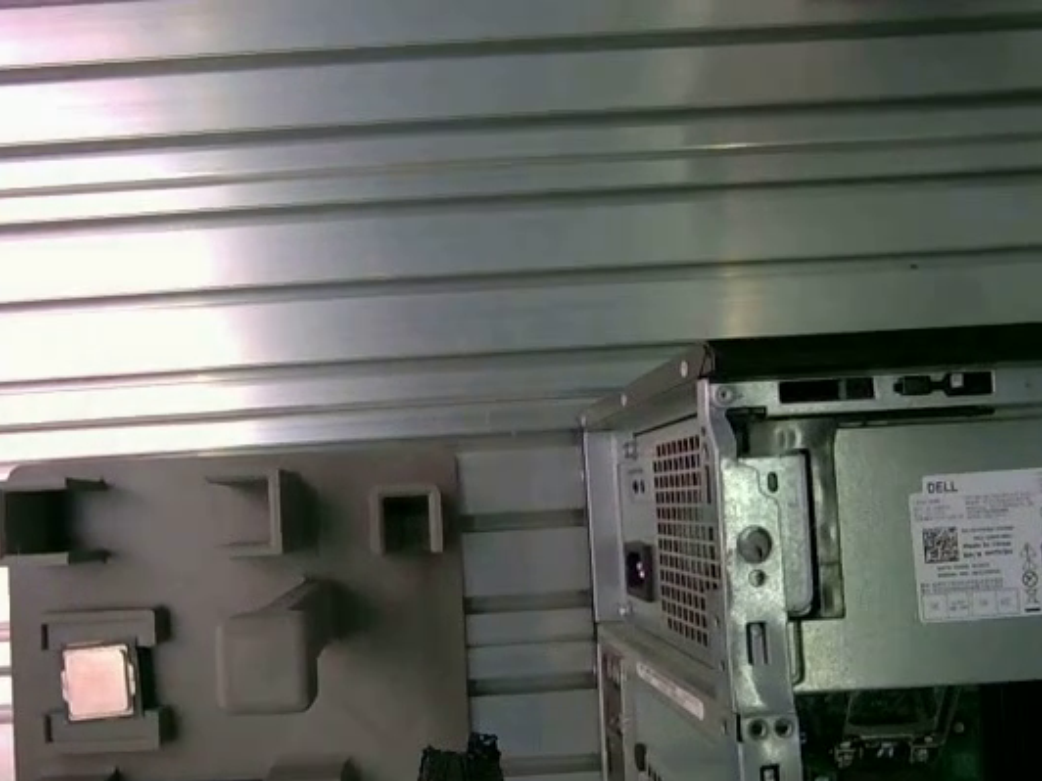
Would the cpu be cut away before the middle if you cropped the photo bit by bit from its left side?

yes

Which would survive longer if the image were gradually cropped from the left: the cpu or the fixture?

the fixture

